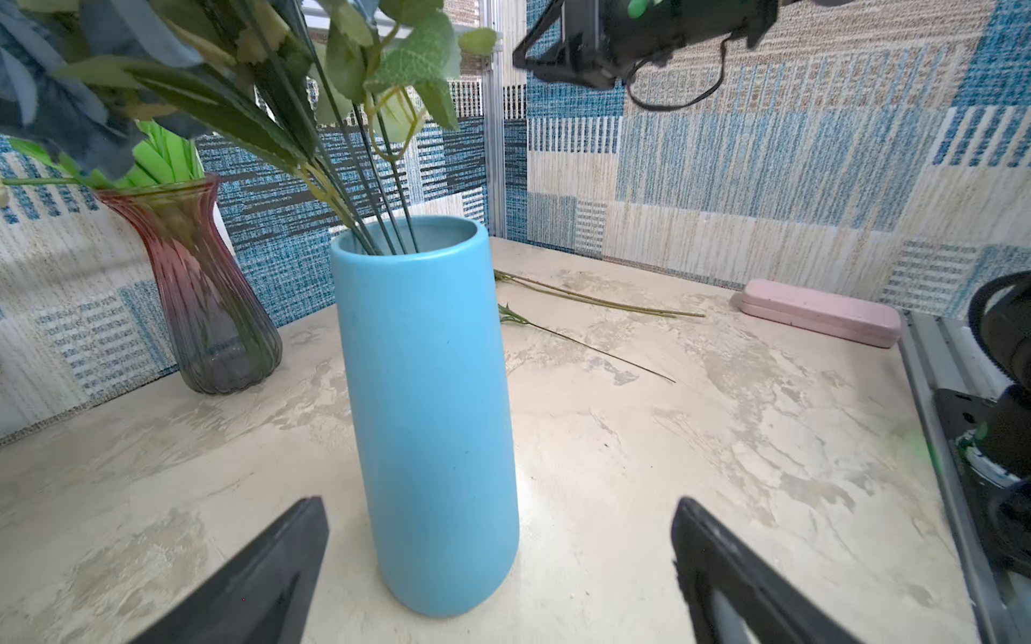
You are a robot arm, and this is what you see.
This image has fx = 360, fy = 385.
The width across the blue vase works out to 3 inches.
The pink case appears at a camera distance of 18 inches.
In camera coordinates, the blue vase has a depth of 6 inches.
